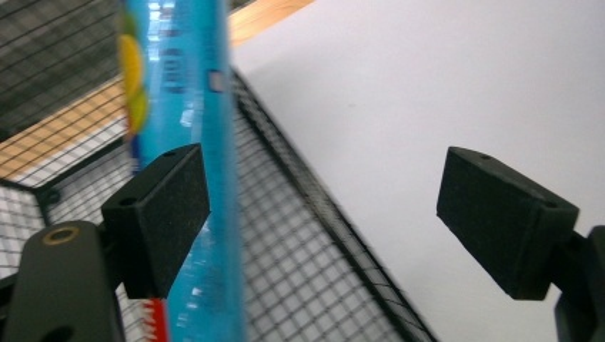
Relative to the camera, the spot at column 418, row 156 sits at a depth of 274 mm.
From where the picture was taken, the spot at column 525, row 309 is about 231 mm away.
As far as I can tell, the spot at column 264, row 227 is 262 mm from the camera.
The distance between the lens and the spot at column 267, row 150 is 287 mm.
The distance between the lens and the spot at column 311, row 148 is 282 mm.
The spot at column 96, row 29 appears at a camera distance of 1281 mm.
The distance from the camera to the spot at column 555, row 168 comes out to 263 mm.
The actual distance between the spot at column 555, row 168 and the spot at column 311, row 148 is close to 210 mm.
